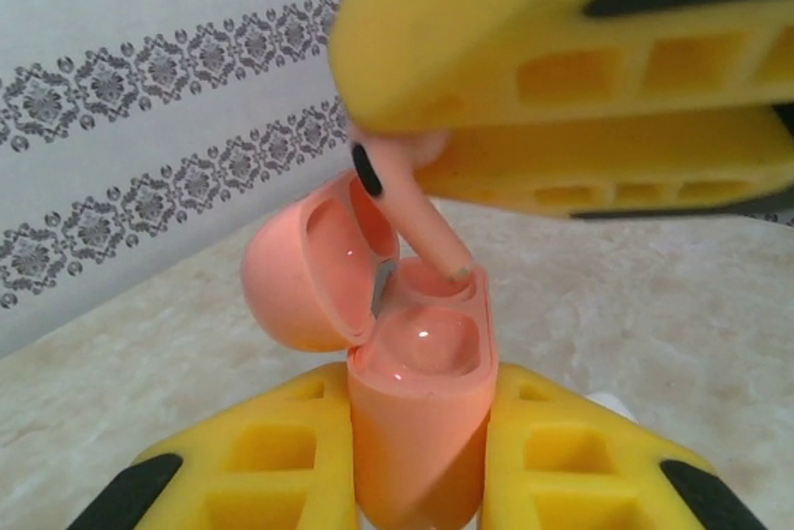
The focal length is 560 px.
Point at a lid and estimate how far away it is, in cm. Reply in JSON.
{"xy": [304, 300], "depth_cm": 6.9}
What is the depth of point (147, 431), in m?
0.410
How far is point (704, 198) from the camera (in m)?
0.090
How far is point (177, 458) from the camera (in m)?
0.062
